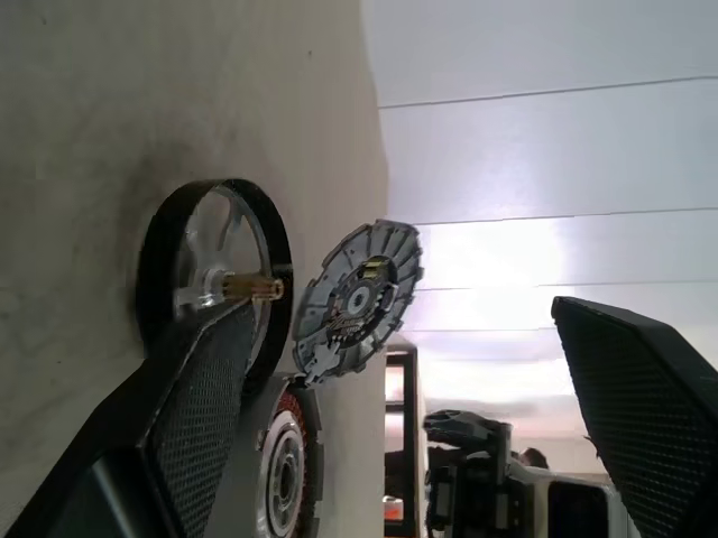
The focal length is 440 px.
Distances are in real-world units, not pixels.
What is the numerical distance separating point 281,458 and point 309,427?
0.140 feet

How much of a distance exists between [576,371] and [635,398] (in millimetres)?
20

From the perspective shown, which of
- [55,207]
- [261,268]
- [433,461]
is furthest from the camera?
[433,461]

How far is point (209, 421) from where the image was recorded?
0.247ft

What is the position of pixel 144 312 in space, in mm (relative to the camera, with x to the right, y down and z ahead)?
(-65, 11, 132)

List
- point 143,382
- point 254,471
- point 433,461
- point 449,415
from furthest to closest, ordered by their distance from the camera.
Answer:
point 433,461 → point 449,415 → point 254,471 → point 143,382

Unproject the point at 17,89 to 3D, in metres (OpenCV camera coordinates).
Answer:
(-0.079, -0.043, 0.098)

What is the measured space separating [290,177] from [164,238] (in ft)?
0.544

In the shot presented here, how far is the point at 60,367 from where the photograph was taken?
0.109 metres

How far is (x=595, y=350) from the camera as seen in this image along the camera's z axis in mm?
86

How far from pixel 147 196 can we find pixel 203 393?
0.309ft

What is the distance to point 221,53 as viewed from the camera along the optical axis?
0.197 m

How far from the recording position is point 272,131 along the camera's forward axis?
0.848ft

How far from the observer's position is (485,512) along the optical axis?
260mm

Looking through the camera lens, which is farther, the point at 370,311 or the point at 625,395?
the point at 370,311

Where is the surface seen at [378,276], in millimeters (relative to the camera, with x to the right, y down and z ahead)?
(10, 1, 229)

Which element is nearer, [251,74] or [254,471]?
[254,471]

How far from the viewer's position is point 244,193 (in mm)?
171

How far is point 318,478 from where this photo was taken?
0.231 metres

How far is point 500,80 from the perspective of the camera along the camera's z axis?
742 mm

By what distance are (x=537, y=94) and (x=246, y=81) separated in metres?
0.692

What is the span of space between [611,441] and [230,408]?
0.240 ft

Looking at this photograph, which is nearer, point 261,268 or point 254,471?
point 254,471
